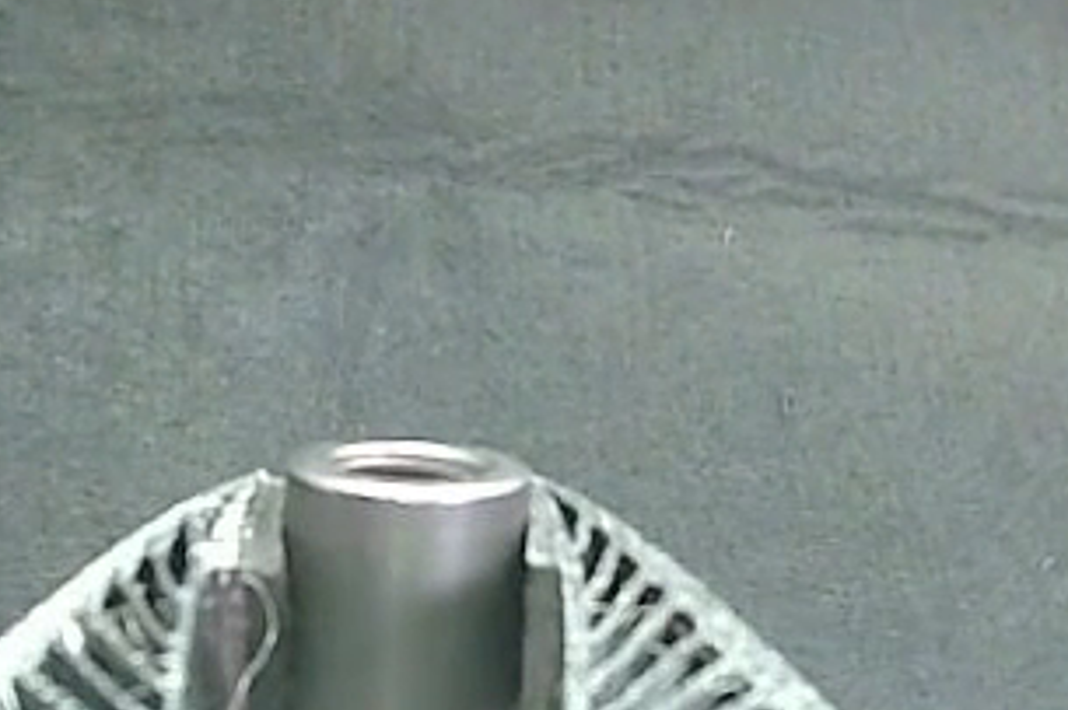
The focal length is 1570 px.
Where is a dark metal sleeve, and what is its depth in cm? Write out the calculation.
Position in the image: (404, 536)
Edge pixels: (283, 699), (518, 709)
Size in the image = √((518 − 283)² + (709 − 699)²) = 235 px
True size ≈ 1.9 cm
Depth = focal length × true size / size in the image = 1570 × 1.9 / 235 = 12.7 cm
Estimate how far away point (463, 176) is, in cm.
32.0
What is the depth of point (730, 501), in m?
0.312
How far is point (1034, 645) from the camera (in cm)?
32.4
